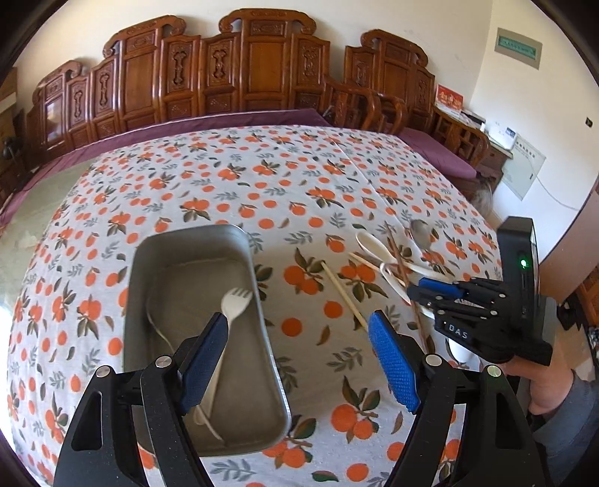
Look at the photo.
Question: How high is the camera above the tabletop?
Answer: The camera is 0.22 m above the tabletop.

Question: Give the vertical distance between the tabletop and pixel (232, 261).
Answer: Relative to the tabletop, the height of pixel (232, 261) is 0.00 m.

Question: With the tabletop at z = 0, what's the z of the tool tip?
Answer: The fingertips are 0.10 m off the tabletop.

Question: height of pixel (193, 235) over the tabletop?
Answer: Measured up from the tabletop, pixel (193, 235) is at 0.04 m.

